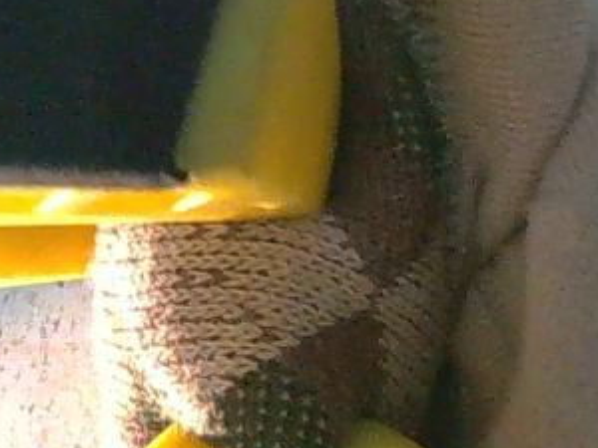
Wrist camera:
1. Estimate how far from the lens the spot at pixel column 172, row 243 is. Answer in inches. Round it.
3
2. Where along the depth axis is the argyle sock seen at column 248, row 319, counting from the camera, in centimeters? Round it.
8
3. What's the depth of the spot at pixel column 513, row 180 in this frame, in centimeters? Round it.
9
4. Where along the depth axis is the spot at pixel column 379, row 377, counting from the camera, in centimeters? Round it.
8
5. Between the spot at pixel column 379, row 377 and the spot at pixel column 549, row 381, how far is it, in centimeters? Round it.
2
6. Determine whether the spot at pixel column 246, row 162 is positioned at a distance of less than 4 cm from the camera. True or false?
False
